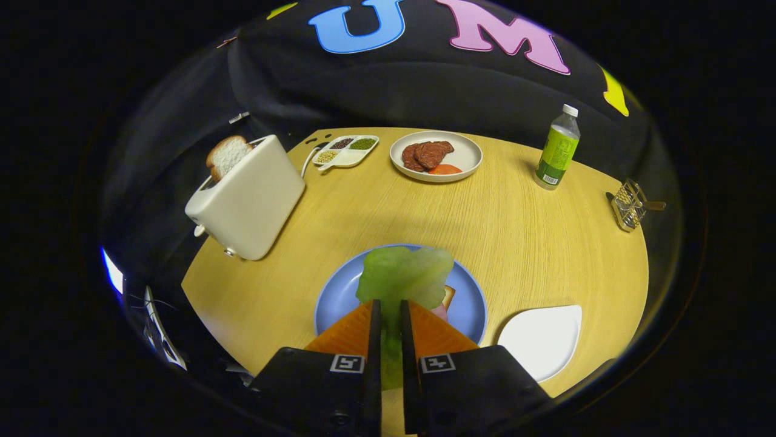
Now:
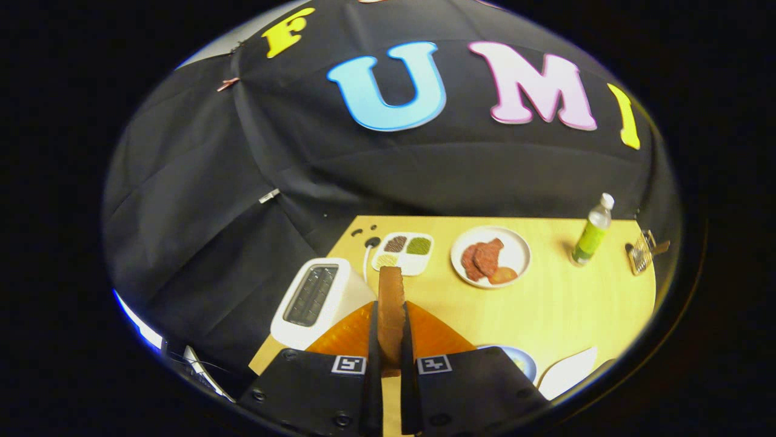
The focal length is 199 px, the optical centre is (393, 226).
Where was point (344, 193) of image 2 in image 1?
[307, 111]
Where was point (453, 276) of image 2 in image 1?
[390, 167]
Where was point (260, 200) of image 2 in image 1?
[230, 121]
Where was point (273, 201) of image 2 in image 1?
[241, 122]
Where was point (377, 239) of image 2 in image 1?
[326, 143]
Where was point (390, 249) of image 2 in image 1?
[334, 147]
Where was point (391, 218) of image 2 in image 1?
[347, 129]
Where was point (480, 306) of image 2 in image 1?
[414, 199]
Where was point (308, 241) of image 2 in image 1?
hidden
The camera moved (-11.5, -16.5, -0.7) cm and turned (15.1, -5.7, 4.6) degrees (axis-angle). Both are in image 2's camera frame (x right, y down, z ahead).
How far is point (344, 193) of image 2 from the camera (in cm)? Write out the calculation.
Match in image 1: (307, 111)
Lens distortion: too large to triangulate
Estimated depth ≈ 76.9 cm
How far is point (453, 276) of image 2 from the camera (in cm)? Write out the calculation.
Match in image 1: (390, 167)
Lens distortion: too large to triangulate
Estimated depth ≈ 45.2 cm
